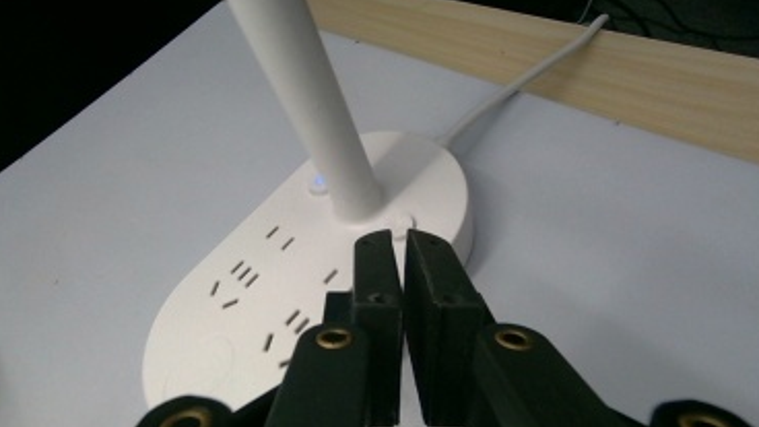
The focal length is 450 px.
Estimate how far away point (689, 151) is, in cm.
21.4
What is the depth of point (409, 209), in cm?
20.6
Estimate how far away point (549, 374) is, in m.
0.06
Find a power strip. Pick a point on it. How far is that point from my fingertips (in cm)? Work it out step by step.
Where the fingertips would meet: pixel (387, 259), depth ~ 11.2 cm
Power strip: pixel (238, 310), depth ~ 20.3 cm
Ahead = object depth - fingertip depth = 20.3 - 11.2 = 9.1 cm
Right of the fingertips ~ -6.0 cm
Down from the fingertips ~ 2.9 cm
Straight-line distance = sqrt(ahead**2 + right**2 + down**2) = sqrt(9.1**2 + (-6.0)**2 + 2.9**2) = 11.3 cm
